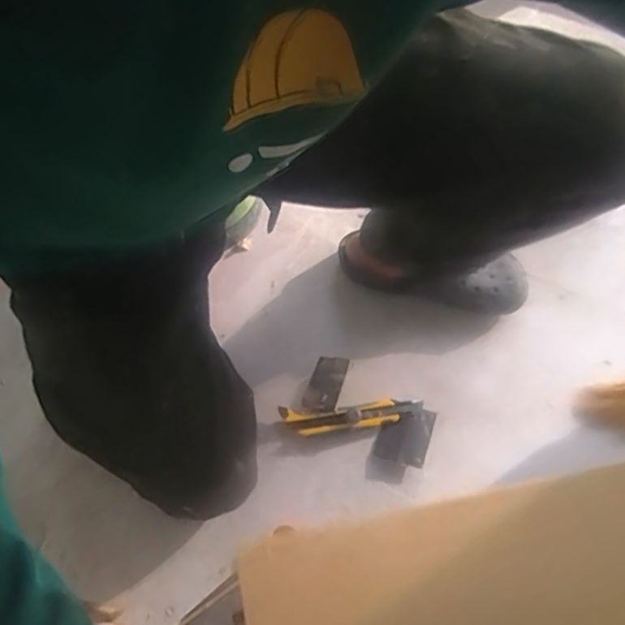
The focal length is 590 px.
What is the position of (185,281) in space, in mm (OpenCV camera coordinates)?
(-133, -33, 612)

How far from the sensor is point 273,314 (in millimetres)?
839

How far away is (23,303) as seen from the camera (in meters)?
0.562

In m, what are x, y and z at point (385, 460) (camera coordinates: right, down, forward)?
(0.094, 0.189, 0.746)

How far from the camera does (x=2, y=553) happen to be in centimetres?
32.1

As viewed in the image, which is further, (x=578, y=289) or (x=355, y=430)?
(x=578, y=289)

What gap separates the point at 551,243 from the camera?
2.873 feet

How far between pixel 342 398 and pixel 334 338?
90mm

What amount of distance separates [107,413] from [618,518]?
1.529 feet

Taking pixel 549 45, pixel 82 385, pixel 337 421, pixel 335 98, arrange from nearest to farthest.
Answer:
pixel 335 98
pixel 549 45
pixel 82 385
pixel 337 421

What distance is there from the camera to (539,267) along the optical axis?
86.2 centimetres

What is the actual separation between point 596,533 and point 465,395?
13.85 inches

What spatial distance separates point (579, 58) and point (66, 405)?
21.32 inches

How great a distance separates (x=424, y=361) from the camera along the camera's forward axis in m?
0.791

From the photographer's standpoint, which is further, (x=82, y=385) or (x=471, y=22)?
(x=82, y=385)

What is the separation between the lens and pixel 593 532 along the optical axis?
42.7 cm

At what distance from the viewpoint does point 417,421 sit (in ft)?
2.493

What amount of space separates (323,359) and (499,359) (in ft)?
0.793

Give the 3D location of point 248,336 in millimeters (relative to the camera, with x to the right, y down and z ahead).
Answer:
(-90, 34, 824)

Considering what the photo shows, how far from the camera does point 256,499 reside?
29.00 inches

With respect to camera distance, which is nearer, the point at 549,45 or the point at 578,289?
the point at 549,45

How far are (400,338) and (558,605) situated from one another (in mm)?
414

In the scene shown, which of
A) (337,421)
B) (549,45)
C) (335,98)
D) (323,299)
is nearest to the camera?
(335,98)
